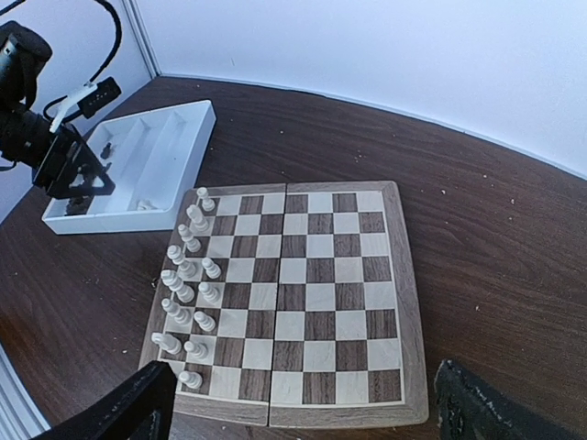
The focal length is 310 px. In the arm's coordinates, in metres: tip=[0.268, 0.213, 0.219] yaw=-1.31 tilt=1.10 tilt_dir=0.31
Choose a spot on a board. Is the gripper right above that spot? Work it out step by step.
Board: at (315, 346)
Going straight down, the gripper lands at: (323, 413)
Gap right in the image: about -0.006 m
Gap up in the image: about 0.065 m
Image right, in the arm's axes = (cos(yaw), sin(yaw)) = (cos(-1.31), sin(-1.31)) = (0.258, -0.966)
Image up, in the arm's axes = (-sin(yaw), cos(yaw)) = (0.966, 0.258)
Move = gap right * image right + gap up * image up = -0.006 * (0.258, -0.966) + 0.065 * (0.966, 0.258) = (0.061, 0.023) m
Target = tip + move = (0.268, 0.213) + (0.061, 0.023) = (0.329, 0.236) m
Distance to move = sqrt(0.061^2 + 0.023^2) = 0.065 m
Lined up (within 0.02 m)? 0.065 >= 0.02, so no
